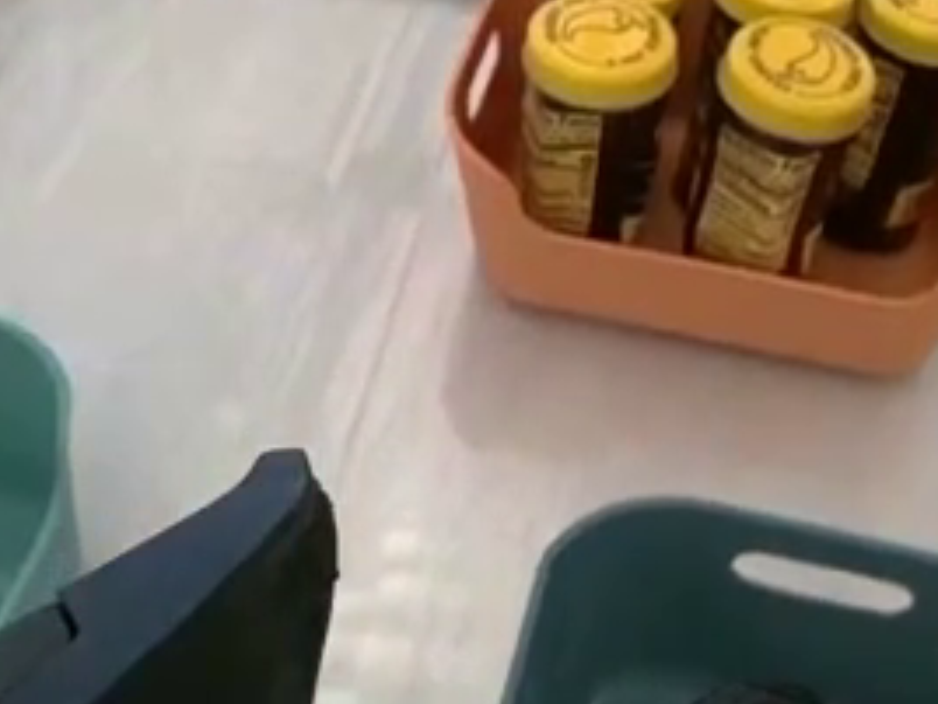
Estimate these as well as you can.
Suppose the camera were aimed squarely at the yellow-lidded spice jar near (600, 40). Which way, right or left, should it pan to center the yellow lid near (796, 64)? Right.
A tight bounding box around the yellow-lidded spice jar must grow to also include the yellow lid. Which side edge has to be pushed outward, the right or left one? Right.
